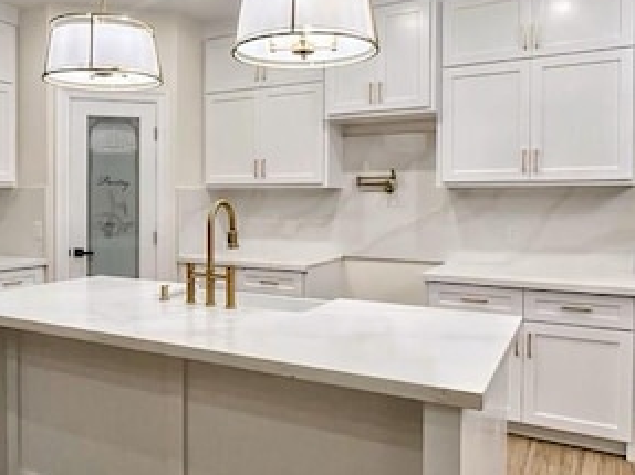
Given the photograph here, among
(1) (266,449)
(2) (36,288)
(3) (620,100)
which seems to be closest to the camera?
(1) (266,449)

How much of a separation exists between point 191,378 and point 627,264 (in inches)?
111

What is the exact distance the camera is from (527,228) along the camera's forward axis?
397cm

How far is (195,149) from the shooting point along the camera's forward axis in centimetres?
459

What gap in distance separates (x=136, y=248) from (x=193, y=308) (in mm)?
2213

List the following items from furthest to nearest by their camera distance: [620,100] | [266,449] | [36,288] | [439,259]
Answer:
[439,259] → [620,100] → [36,288] → [266,449]

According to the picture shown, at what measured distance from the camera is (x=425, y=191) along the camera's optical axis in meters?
4.20

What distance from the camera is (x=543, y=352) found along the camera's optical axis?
135 inches

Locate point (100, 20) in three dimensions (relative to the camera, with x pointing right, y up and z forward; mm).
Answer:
(-865, 860, 2278)

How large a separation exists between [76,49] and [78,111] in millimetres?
2020

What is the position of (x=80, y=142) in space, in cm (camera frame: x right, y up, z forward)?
(-172, 69, 416)

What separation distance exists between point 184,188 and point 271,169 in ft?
2.32

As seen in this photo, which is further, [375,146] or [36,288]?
[375,146]

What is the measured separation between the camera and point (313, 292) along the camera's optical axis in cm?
418

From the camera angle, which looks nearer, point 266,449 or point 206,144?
point 266,449

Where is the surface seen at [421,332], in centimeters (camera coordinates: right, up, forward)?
(32, -30, 199)

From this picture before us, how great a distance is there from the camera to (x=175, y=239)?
4529 mm

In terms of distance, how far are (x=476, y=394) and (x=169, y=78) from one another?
3.62m

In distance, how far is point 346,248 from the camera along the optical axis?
4.44m

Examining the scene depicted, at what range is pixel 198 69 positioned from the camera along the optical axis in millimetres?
4572

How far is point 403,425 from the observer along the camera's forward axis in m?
1.79

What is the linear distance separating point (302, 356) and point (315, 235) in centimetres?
288

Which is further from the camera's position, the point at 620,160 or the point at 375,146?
the point at 375,146
